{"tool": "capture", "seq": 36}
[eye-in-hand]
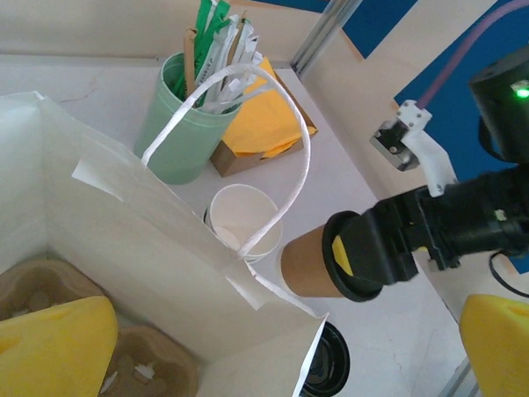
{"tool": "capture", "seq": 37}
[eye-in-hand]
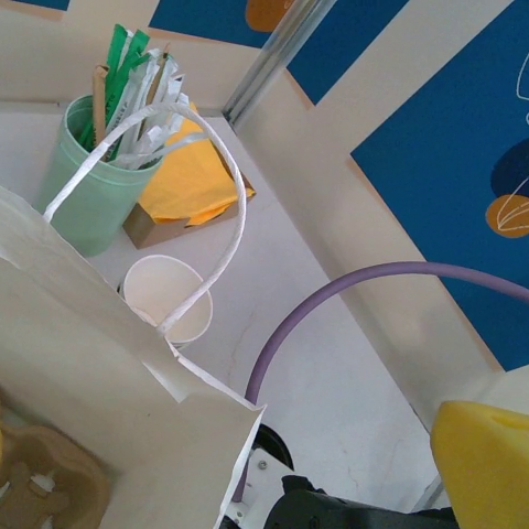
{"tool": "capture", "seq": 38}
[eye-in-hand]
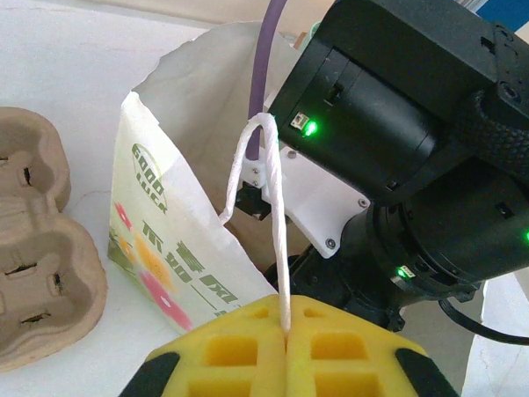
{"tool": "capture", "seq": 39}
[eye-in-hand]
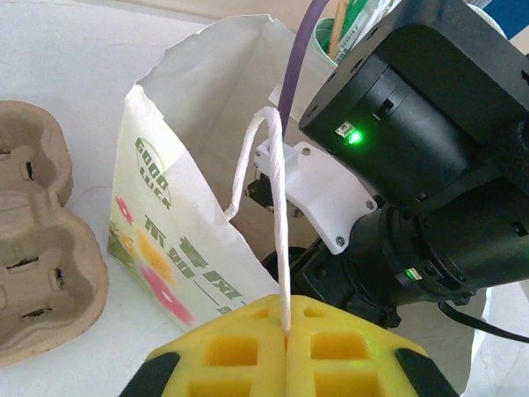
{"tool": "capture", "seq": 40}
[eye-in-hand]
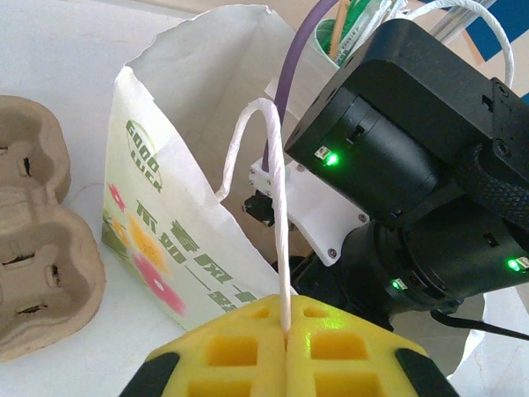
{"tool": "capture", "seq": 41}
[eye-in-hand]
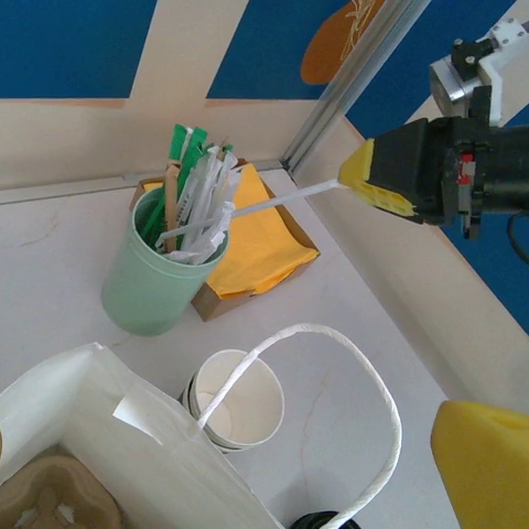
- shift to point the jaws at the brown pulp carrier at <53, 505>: Left by 0.144 m and down by 0.298 m
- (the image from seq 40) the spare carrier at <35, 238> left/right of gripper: Left
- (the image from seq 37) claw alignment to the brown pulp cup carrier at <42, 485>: Left by 0.146 m and down by 0.261 m
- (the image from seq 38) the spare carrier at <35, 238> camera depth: 0.278 m
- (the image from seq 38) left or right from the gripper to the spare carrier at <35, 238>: Left
